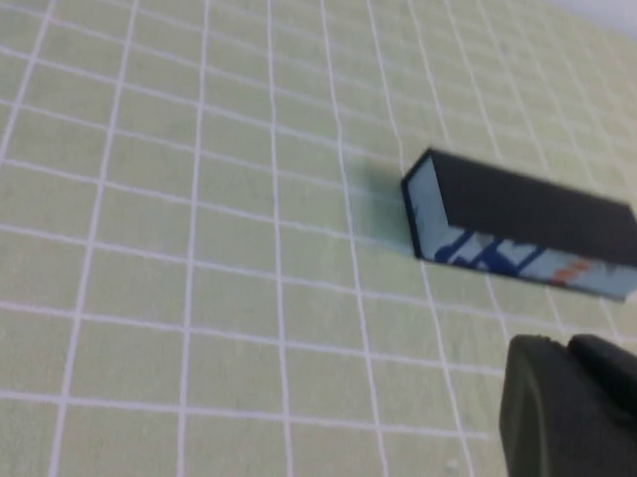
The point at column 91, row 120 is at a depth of 14.7 inches.
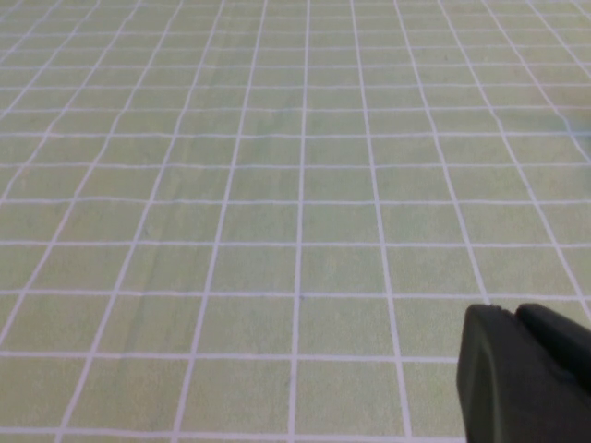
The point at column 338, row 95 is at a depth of 19.1 inches.
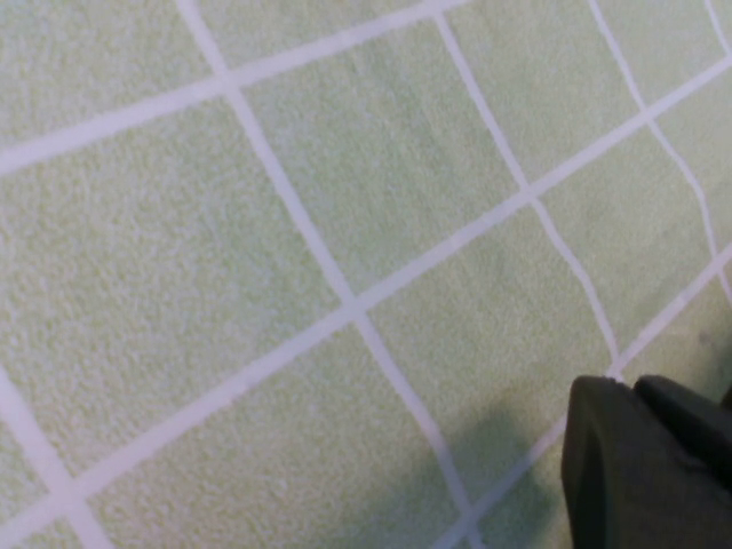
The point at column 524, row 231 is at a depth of 5.1 inches.
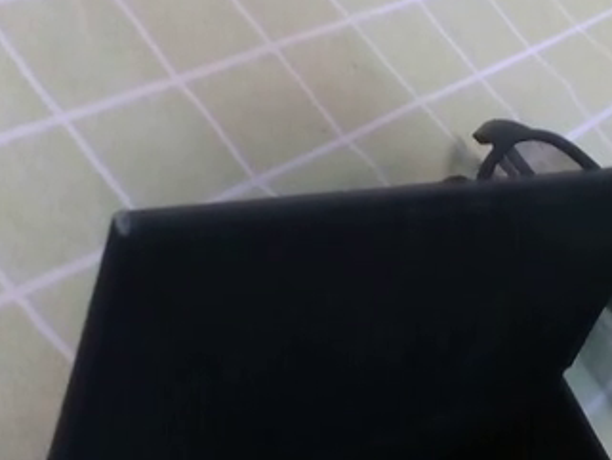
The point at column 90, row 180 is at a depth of 12.0 inches.
